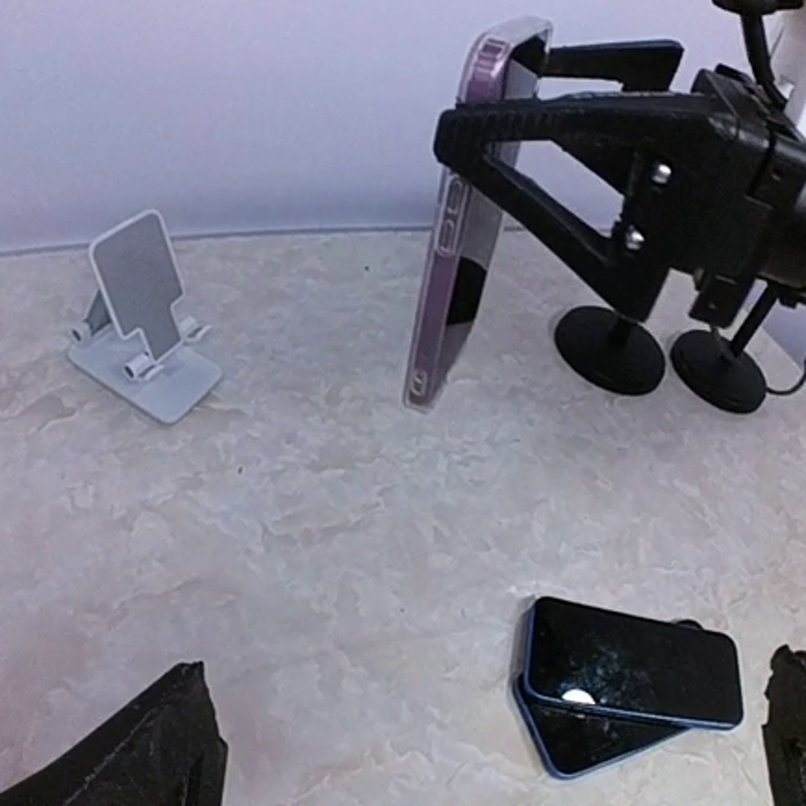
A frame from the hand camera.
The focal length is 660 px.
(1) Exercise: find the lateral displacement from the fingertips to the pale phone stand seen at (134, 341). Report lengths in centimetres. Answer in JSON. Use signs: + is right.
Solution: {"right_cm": -23.2}
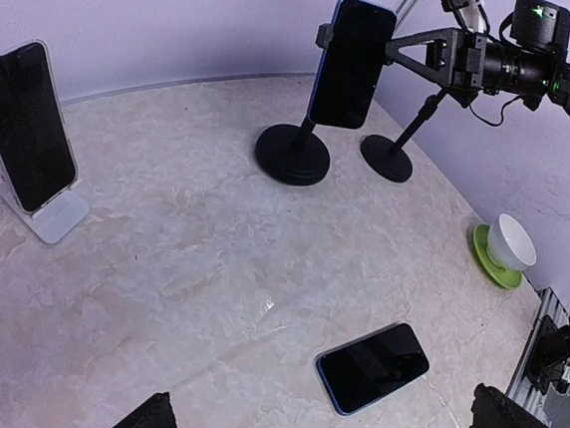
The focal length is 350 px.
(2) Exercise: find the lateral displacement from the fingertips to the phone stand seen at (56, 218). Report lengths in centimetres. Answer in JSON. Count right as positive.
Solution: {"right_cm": -27.1}
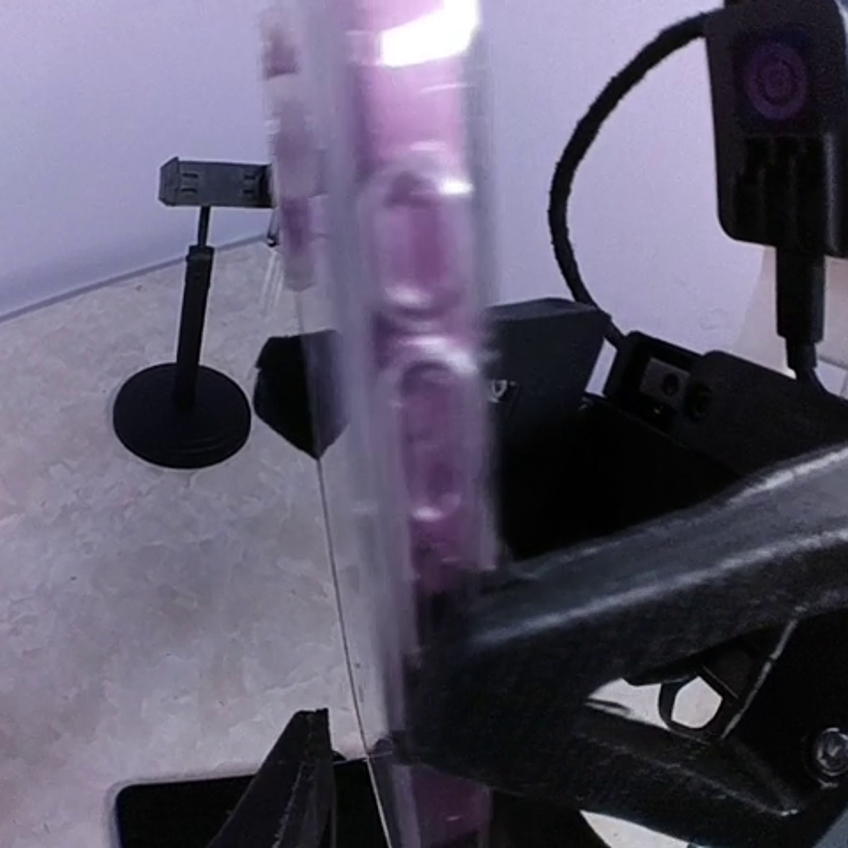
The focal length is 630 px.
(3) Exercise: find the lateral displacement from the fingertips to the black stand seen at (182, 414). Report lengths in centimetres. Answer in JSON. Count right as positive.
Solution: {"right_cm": -16.6}
